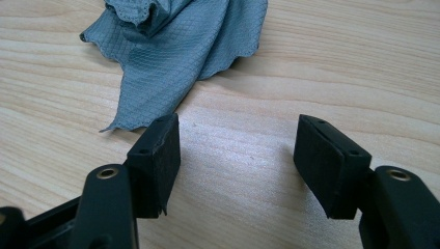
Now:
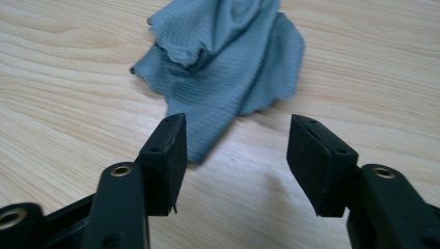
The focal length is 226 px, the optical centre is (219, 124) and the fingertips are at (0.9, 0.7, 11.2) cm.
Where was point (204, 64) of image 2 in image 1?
[162, 27]
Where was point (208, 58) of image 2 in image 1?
[166, 19]
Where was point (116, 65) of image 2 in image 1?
[67, 34]
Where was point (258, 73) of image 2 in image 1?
[219, 32]
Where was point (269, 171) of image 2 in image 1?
[233, 134]
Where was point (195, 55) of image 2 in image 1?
[145, 11]
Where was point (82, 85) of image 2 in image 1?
[27, 56]
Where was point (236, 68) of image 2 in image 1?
[195, 30]
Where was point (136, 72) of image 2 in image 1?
[86, 37]
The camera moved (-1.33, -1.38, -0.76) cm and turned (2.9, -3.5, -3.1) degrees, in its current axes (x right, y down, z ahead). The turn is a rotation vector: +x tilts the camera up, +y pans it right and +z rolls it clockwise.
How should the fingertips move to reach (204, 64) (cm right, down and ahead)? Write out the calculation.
In image 1: (162, 27)
Lens distortion: small
With the camera's turn undone = (162, 27) rotated by (-2.9, 3.5, 3.1) degrees = (182, 39)
Disparity in y = 39 - 64 = -25 px
Pixels from centre = 39 - 124 = -85 px
Depth = (focal length * move down - pixels from centre * move ahead) / disparity = (226 * (-1.38) - (-85) * (-0.76)) / (-25) = (-311.88 - 64.6) / (-25) = -376.48 / (-25) = 15.1 cm
Right of the camera = (x - centre x) * depth / focal length = (204 - 219) * 15.1 / 226 = -1.0 cm
Down from the camera = (y - centre y) * depth / focal length = (64 - 124) * 15.1 / 226 = -4.0 cm
Offset = (right, down, depth) - fingertips = (-1.0, -4.0, 15.1) - (0.9, 0.7, 11.2) = (-1.9, -4.7, 3.9) cm
Between the fingers? no
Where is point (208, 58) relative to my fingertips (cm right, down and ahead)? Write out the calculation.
In image 1: (166, 19)
Lens distortion: small
With the camera's turn undone = (166, 19) rotated by (-2.9, 3.5, 3.1) degrees = (187, 31)
Disparity in y = 31 - 58 = -27 px
Pixels from centre = 31 - 124 = -93 px
Depth = (focal length * move down - pixels from centre * move ahead) / disparity = (226 * (-1.38) - (-93) * (-0.76)) / (-27) = (-311.88 - 70.68) / (-27) = -382.56 / (-27) = 14.2 cm
Right of the camera = (x - centre x) * depth / focal length = (208 - 219) * 14.2 / 226 = -0.7 cm
Down from the camera = (y - centre y) * depth / focal length = (58 - 124) * 14.2 / 226 = -4.1 cm
Offset = (right, down, depth) - fingertips = (-0.7, -4.1, 14.2) - (0.9, 0.7, 11.2) = (-1.6, -4.8, 3.0) cm
Between the fingers? no
